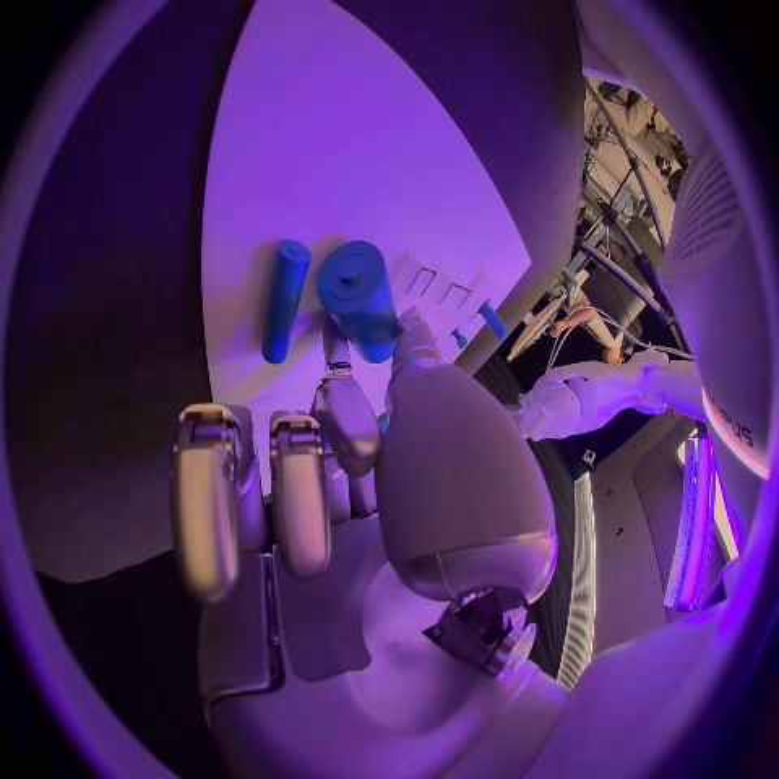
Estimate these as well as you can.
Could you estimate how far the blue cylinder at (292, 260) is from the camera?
I'd say 7.4 cm.
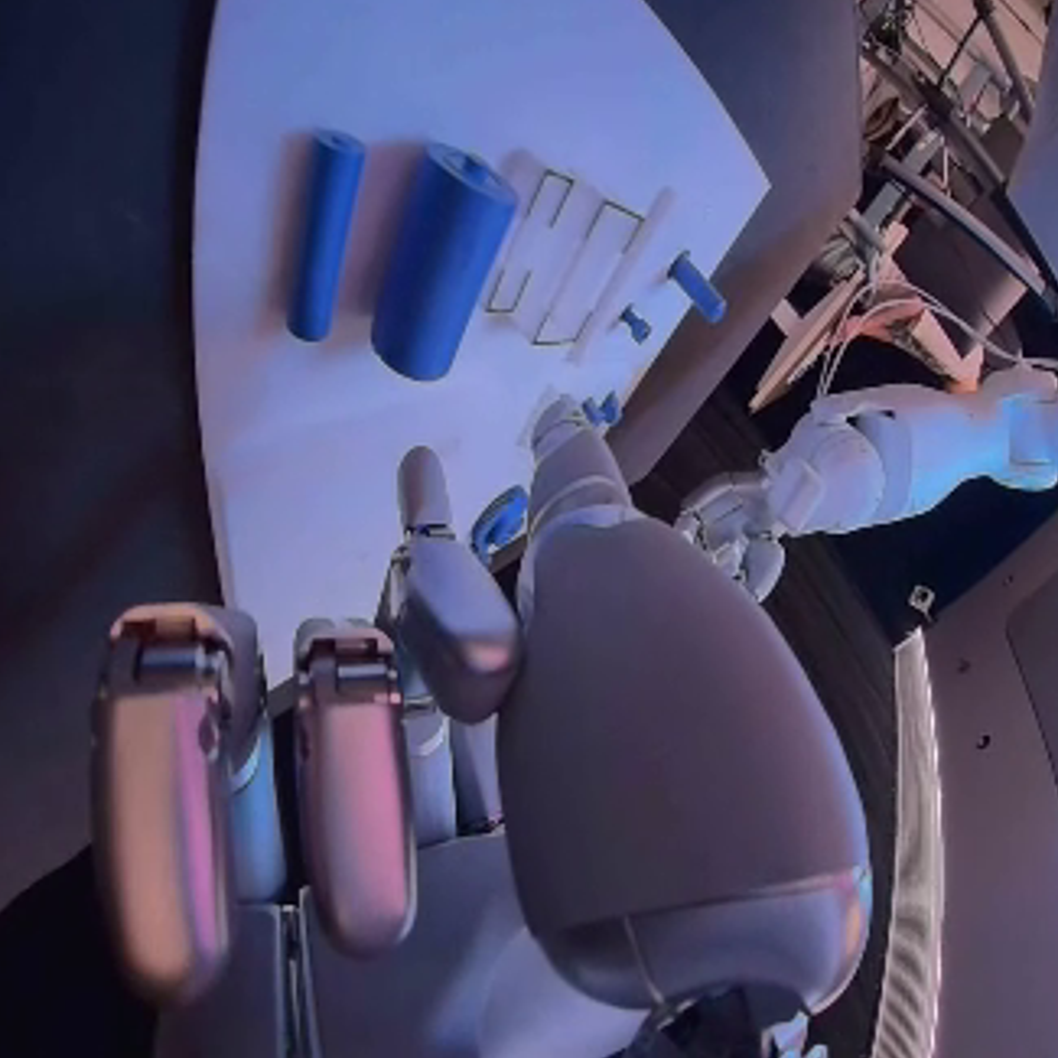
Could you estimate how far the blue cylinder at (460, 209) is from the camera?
I'd say 11.1 cm.
